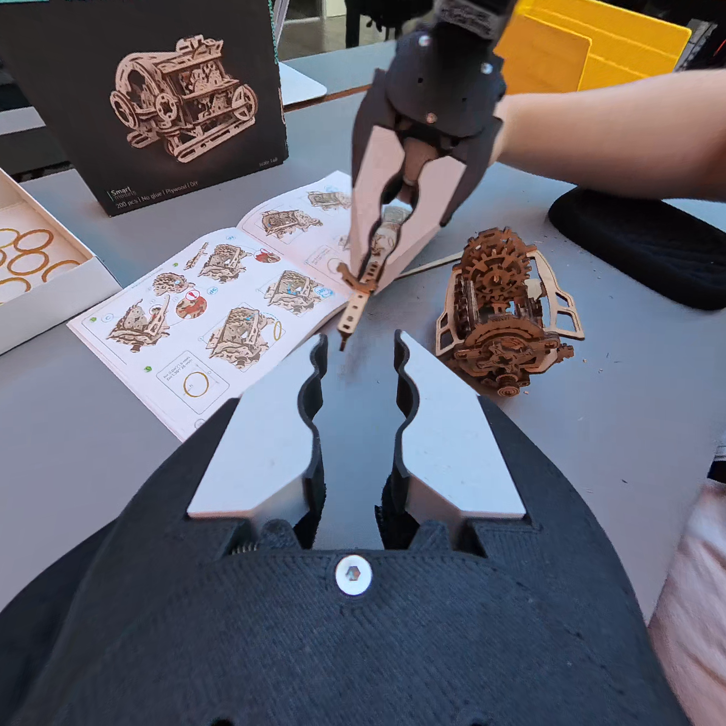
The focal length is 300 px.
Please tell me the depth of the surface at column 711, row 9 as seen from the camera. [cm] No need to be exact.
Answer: 104
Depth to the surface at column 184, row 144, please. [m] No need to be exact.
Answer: 0.28
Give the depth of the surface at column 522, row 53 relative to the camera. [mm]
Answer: 420
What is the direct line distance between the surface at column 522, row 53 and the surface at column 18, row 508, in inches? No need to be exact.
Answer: 27
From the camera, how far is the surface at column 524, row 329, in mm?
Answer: 162
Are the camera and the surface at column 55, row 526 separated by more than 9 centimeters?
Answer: yes
